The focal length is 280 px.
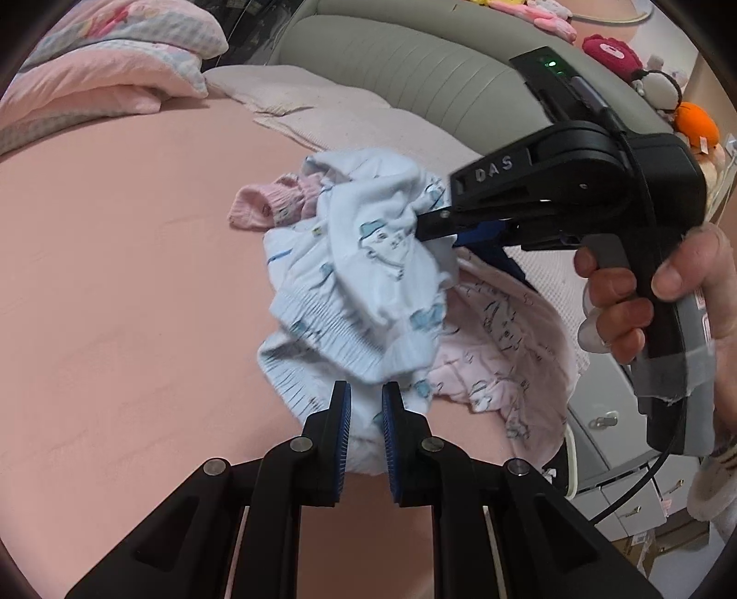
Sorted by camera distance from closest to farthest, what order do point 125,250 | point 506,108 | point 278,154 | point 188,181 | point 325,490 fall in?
point 325,490, point 125,250, point 188,181, point 278,154, point 506,108

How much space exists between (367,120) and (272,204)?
47.5cm

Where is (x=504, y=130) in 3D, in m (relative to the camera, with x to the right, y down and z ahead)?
(0.367, -0.491, 0.565)

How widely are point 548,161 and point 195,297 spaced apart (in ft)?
0.745

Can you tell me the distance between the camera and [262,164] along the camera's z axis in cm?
35.5

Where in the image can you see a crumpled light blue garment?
[369,277]

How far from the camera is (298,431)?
6.26 inches

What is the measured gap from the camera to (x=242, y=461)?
135 millimetres

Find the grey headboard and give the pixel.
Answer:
(415, 60)

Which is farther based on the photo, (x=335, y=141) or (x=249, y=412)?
(x=335, y=141)

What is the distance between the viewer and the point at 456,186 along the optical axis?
4.74 inches

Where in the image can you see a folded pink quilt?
(106, 69)

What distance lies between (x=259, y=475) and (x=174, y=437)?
0.099m

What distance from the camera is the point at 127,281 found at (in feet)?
0.546

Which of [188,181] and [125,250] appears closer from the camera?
[125,250]

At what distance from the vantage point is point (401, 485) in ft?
0.247

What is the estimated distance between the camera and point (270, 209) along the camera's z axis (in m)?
0.236

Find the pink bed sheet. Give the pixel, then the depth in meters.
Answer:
[138,277], 0.173 meters

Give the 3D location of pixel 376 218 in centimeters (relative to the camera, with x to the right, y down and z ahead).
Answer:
(0.7, -6.0, 16.5)

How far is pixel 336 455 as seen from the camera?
0.277 feet

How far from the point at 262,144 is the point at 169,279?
0.342 m

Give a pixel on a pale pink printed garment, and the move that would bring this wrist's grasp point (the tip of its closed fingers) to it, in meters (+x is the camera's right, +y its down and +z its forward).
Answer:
[498,332], offset (0.111, -0.023, 0.089)
